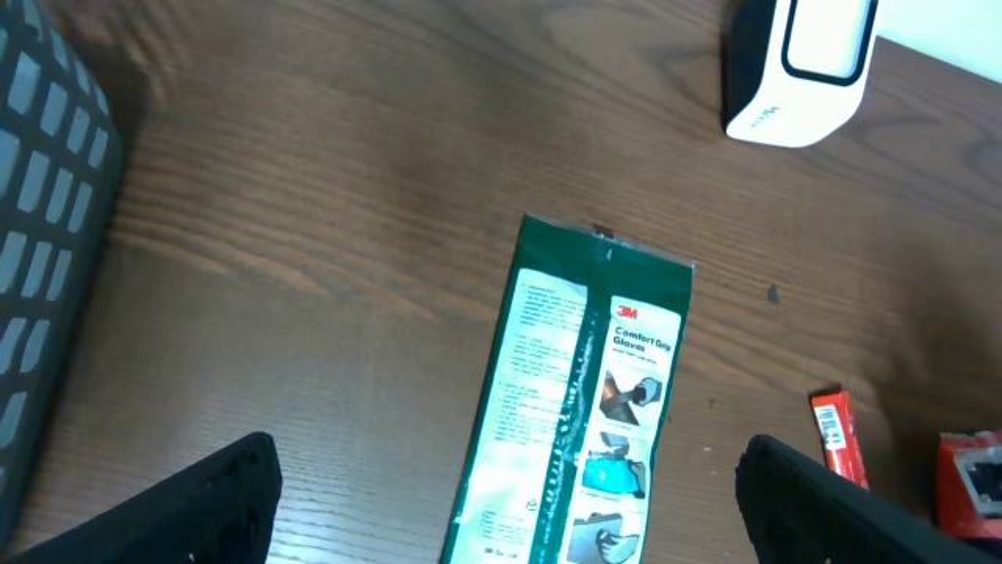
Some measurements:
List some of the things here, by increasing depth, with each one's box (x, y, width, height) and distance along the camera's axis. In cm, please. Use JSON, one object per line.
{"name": "dark plastic basket", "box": [0, 0, 122, 544], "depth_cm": 24.8}
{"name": "green glove package", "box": [442, 216, 252, 348], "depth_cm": 34.8}
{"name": "white black device", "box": [723, 0, 155, 147], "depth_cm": 36.9}
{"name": "red snack package", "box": [811, 392, 58, 98], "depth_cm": 40.8}

